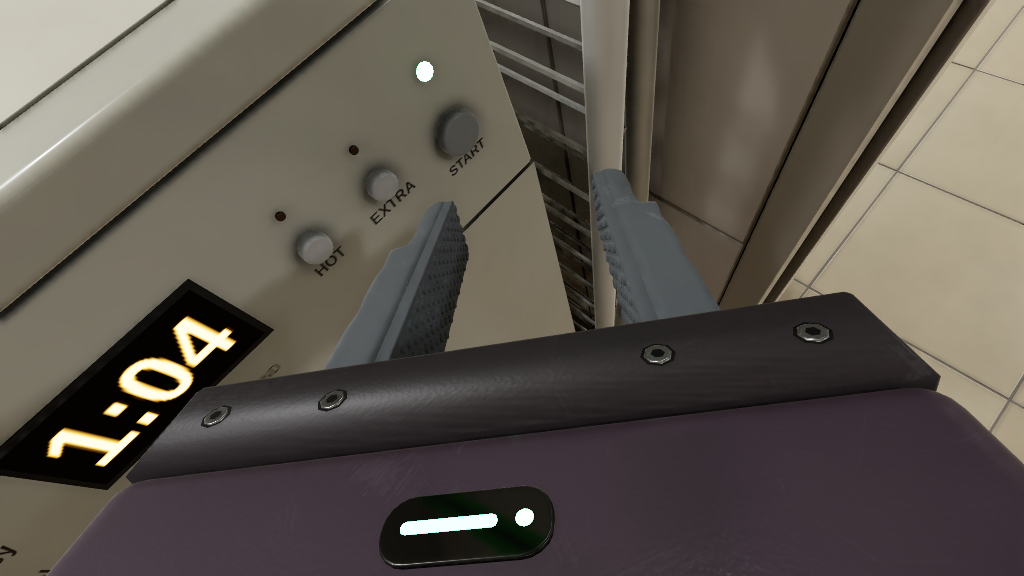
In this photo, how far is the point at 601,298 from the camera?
0.50 meters

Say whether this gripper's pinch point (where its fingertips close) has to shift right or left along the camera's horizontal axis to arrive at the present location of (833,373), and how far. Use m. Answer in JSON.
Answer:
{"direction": "right", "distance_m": 0.034}

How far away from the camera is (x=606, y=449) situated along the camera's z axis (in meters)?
0.06

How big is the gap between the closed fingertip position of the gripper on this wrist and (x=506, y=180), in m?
0.10

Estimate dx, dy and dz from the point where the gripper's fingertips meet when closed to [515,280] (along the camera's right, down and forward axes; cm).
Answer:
(-0.3, 2.2, 17.1)

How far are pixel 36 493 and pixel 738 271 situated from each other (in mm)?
502

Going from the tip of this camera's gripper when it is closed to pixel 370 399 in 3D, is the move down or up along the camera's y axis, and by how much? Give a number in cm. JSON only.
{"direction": "down", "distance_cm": 4.5}

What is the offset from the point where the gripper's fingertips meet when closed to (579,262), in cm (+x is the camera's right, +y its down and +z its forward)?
(8.0, -0.5, 42.4)

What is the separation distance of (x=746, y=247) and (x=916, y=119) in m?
0.94

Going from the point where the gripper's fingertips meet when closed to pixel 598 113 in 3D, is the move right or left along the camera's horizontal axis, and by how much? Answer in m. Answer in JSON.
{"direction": "right", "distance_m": 0.044}

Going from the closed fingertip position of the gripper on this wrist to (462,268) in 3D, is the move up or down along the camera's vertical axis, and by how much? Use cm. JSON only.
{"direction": "down", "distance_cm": 2.1}

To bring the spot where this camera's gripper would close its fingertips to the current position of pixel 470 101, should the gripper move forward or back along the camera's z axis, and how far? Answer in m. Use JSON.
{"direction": "forward", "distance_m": 0.045}

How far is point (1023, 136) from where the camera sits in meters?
0.96

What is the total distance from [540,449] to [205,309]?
0.593ft

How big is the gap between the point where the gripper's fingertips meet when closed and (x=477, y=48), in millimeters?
90

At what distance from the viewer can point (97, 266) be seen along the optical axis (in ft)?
0.51

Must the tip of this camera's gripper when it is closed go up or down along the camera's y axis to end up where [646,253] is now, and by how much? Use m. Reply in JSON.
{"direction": "down", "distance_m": 0.020}

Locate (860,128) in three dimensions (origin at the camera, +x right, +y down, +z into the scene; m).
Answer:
(0.198, -0.091, 0.271)

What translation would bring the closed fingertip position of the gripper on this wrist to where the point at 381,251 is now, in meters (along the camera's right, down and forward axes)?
(-0.071, 0.010, 0.054)

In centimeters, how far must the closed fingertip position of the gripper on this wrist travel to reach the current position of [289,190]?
9.5
